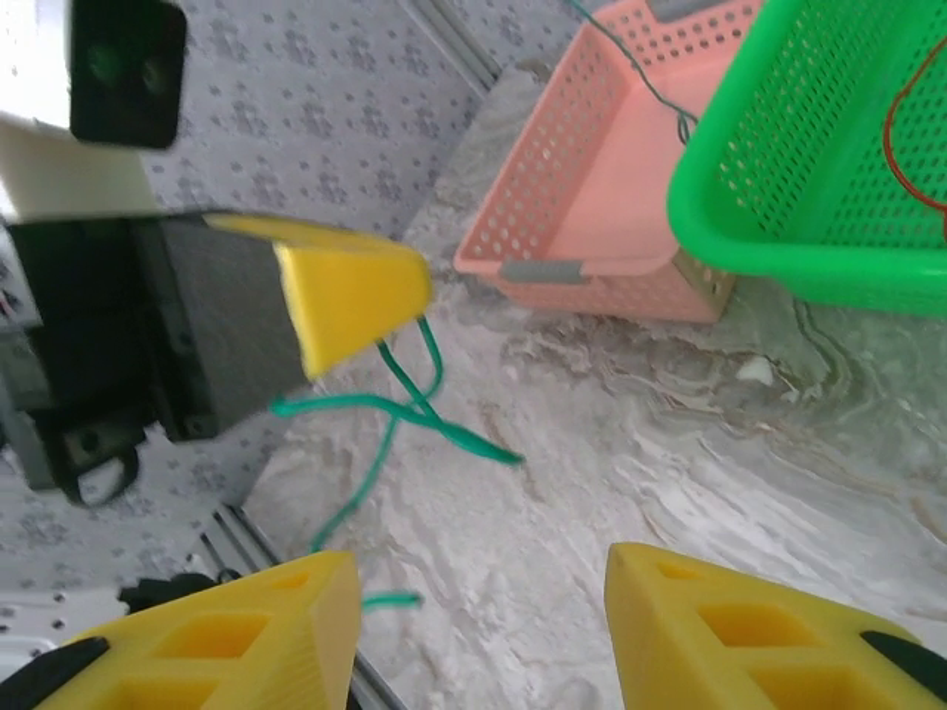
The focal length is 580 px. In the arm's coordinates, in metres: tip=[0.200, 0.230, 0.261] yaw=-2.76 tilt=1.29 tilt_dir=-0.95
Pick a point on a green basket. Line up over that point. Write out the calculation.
Green basket: pixel (787, 193)
Where the gripper would land: below the picture
Error right in the picture ≈ 0.087 m
Error up in the picture ≈ 0.280 m
Picture right, in the arm's axes = (cos(yaw), sin(yaw)) = (cos(-2.76), sin(-2.76)) = (-0.928, -0.372)
Picture up, in the arm's axes = (-sin(yaw), cos(yaw)) = (0.372, -0.928)
Move = error right * picture right + error up * picture up = 0.087 * (-0.928, -0.372) + 0.280 * (0.372, -0.928) = (0.023, -0.292) m
Target = tip + move = (0.200, 0.230) + (0.023, -0.292) = (0.223, -0.062) m
Distance to move = sqrt(0.023^2 + (-0.292)^2) = 0.293 m
Already lined up (within 0.02 m)? 0.293 >= 0.02, so no
